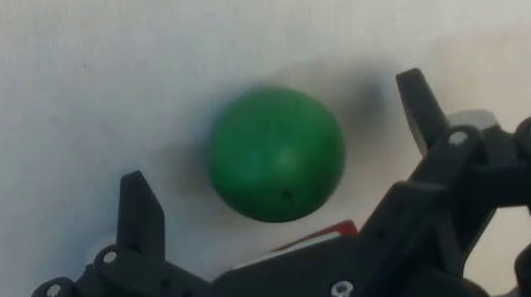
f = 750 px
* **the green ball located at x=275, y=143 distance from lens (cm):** 22.2
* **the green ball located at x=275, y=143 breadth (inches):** 1.6
